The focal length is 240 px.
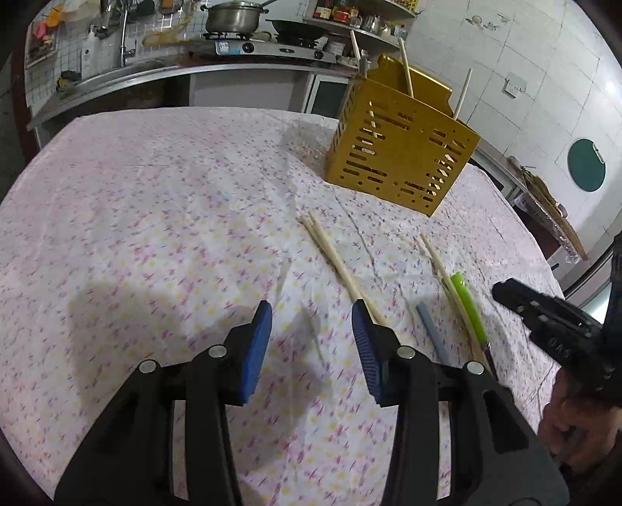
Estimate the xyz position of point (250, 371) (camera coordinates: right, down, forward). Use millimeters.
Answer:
(-21, 43, 75)

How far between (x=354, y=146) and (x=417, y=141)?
2.75 inches

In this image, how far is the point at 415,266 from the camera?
8.68 inches

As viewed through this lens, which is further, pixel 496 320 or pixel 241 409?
pixel 496 320

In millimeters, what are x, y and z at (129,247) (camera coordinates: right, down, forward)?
(-142, -1, 149)

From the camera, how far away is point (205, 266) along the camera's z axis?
162mm

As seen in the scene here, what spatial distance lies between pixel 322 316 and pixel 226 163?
7.43 inches

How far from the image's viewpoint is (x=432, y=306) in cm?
19.5

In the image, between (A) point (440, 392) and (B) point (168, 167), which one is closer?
(A) point (440, 392)

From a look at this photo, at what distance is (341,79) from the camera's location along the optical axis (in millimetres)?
1093

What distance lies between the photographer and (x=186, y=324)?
0.133 metres

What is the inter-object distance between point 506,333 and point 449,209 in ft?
0.658

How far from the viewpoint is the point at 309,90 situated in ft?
3.335

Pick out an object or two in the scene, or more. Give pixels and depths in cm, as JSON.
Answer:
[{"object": "yellow slotted utensil holder", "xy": [400, 152], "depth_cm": 23.6}, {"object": "green-handled utensil", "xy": [469, 306], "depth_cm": 19.3}, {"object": "grey-blue handle", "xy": [432, 331], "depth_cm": 17.7}]

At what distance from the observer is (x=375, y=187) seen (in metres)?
0.274

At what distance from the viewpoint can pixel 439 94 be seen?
0.769 feet

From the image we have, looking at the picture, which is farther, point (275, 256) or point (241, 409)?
point (275, 256)

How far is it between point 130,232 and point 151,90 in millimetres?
825
